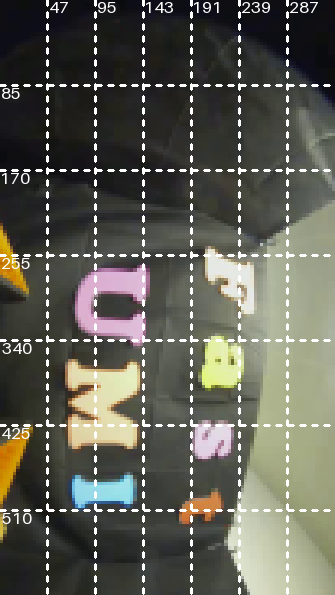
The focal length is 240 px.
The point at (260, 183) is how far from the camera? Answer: 760 mm
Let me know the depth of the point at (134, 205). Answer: 947 mm
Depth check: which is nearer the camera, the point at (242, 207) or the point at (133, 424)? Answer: The point at (133, 424)
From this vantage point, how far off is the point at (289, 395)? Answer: 1906 mm
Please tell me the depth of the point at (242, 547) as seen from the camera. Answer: 857 mm
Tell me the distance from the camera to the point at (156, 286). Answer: 900 mm
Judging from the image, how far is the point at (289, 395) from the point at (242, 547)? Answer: 1499 mm
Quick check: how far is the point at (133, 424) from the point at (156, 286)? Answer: 519 mm
